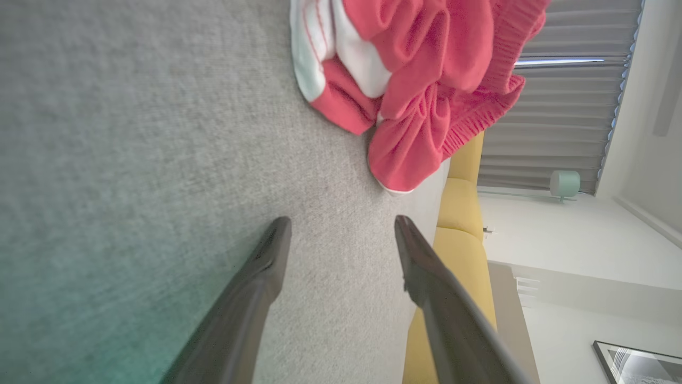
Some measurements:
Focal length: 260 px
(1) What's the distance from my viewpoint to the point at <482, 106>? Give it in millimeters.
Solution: Depth: 155 mm.
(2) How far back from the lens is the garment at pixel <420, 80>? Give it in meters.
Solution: It's roughly 0.105 m from the lens.
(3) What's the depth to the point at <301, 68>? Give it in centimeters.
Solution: Roughly 9.9 cm.
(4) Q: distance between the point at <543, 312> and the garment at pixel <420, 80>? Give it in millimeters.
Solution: Somewhere around 2282 mm.
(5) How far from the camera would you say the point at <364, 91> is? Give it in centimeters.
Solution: Maybe 11.2 cm.
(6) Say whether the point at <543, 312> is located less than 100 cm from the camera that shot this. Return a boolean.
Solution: False
